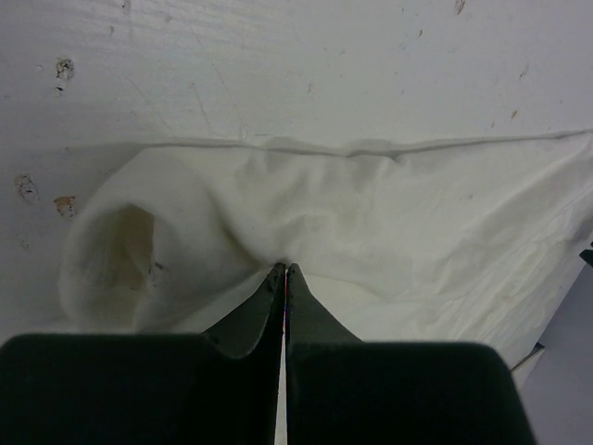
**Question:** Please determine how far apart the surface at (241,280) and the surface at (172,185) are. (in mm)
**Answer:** That's roughly 53 millimeters.

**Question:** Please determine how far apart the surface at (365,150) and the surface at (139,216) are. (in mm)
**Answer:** That's roughly 105 millimeters.

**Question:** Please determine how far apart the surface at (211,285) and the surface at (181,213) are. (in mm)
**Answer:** That's roughly 34 millimeters.

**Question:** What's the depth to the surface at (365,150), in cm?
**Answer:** 17.1 centimeters.

